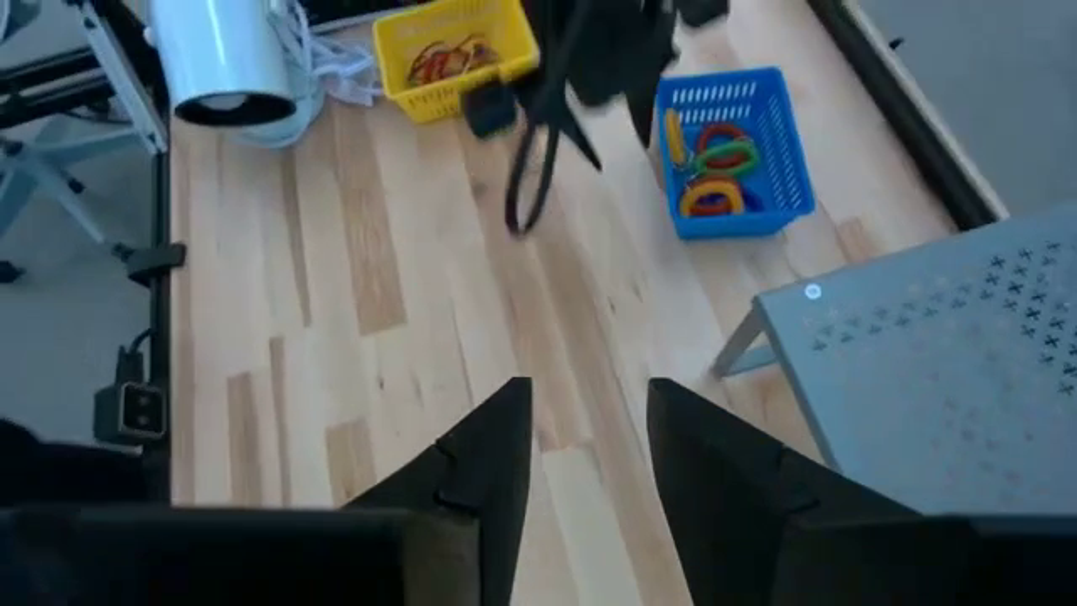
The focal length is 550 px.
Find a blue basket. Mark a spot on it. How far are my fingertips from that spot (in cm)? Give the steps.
Where the fingertips would meet: pixel (591, 399), depth ≈ 10.9 cm
Blue basket: pixel (742, 98), depth ≈ 51.2 cm
Forward = object depth − fingertip depth = 51.2 − 10.9 = 40.3 cm
Right of the fingertips ≈ 18.2 cm
Down from the fingertips ≈ -21.3 cm
Total distance = √(forward² + right² + down²) = √(40.3² + 18.2² + (-21.3)²) = 49.1 cm
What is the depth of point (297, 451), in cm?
46.9
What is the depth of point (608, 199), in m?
0.525
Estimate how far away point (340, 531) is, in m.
0.035
